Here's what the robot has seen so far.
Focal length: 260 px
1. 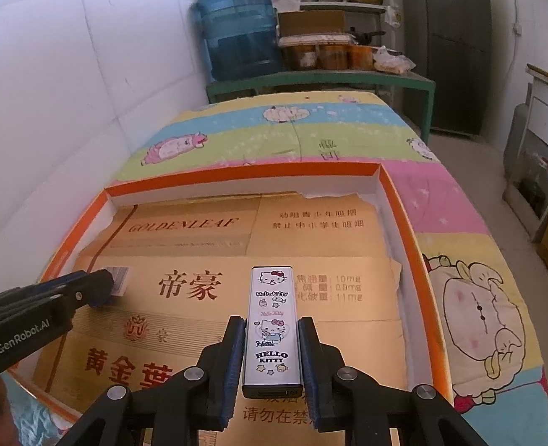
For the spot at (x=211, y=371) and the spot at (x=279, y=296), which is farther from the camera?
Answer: The spot at (x=279, y=296), by depth.
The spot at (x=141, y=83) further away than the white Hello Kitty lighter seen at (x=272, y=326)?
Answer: Yep
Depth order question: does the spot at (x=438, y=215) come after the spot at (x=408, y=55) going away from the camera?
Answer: Nope
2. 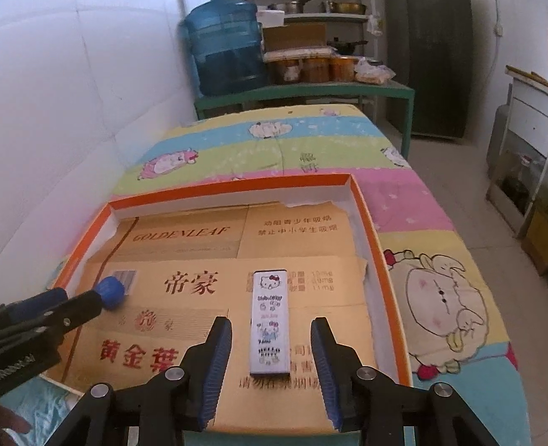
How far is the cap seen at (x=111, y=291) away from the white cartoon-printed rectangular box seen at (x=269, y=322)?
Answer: 14.5 centimetres
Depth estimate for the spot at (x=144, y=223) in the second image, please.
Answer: Maybe 29.1 centimetres.
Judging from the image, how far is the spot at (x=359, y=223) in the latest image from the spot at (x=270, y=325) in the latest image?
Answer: It comes to 12.4 centimetres.
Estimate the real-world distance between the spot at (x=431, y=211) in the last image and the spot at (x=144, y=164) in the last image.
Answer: About 49.4 centimetres, straight-line.
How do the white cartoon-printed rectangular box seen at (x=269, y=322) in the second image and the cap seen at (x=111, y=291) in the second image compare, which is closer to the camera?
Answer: The white cartoon-printed rectangular box is in front.
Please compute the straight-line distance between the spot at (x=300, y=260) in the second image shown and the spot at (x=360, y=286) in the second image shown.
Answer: approx 5.4 centimetres
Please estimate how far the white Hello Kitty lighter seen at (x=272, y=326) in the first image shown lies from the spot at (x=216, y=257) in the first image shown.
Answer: My estimate is 8.8 centimetres.
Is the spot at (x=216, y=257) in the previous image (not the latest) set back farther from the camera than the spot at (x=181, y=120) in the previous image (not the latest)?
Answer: Nope
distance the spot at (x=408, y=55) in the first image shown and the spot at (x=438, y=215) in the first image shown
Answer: Around 200.8 centimetres.
